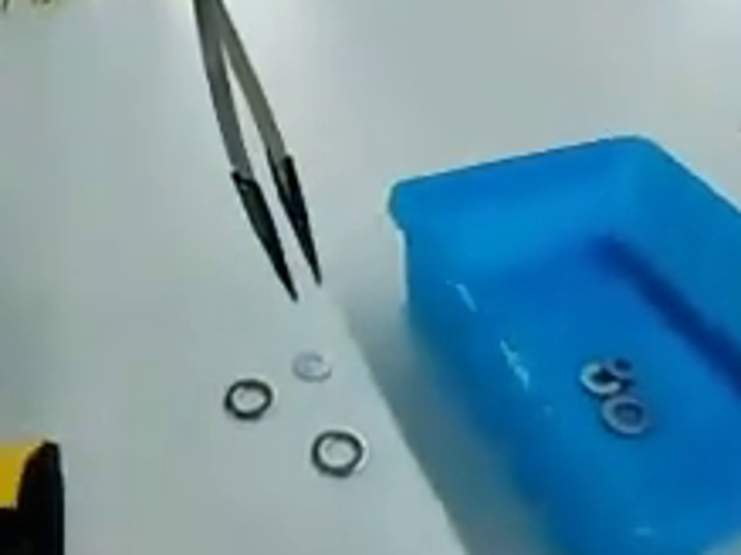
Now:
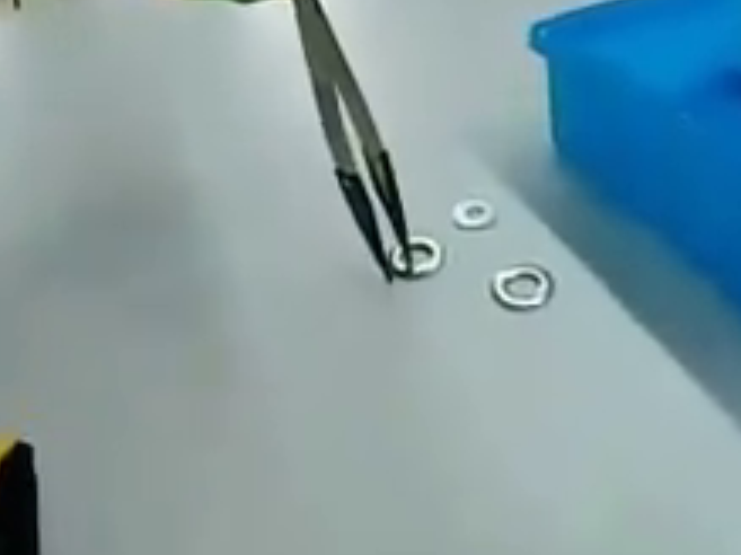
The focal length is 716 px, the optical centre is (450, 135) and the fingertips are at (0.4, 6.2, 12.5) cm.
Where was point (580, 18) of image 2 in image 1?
[446, 183]
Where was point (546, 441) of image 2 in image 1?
out of view
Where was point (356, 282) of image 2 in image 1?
[197, 406]
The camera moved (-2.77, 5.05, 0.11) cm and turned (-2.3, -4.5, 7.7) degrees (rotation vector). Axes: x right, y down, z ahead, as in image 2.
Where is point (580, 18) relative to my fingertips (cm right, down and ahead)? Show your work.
Match in image 1: (446, 183)
Lens distortion: small
Corrected for the turn = (446, 183) rotated by (2.3, 4.5, -7.7) degrees = (507, 151)
Disparity in y = 151 - 18 = 133 px
Pixels from centre = 151 - 135 = 16 px
Depth = (focal length · move down - pixels from centre · move ahead) / disparity = (716 · 5.05 - 16 · 0.11) / 133 = (3615.8 - 1.76) / 133 = 3614.04 / 133 = 27.2 cm
Right of the camera = (x - centre x) · depth / focal length = (580 - 450) · 27.2 / 716 = 4.9 cm
Down from the camera = (y - centre y) · depth / focal length = (18 - 135) · 27.2 / 716 = -4.4 cm
From the fingertips = (right, down, depth) - fingertips = (4.9, -4.4, 27.2) - (0.4, 6.2, 12.5) = (4.5, -10.6, 14.7) cm
Between the fingers? no
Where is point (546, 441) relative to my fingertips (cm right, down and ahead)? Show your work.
Match in image 1: out of view, so can't triangulate
Depth ≈ 17.1 cm
Right of the camera ≈ 2.5 cm
Down from the camera ≈ 7.9 cm
From the fingertips = (right, down, depth) - fingertips = (2.5, 7.9, 17.1) - (0.4, 6.2, 12.5) = (2.1, 1.7, 4.6) cm
Between the fingers? no
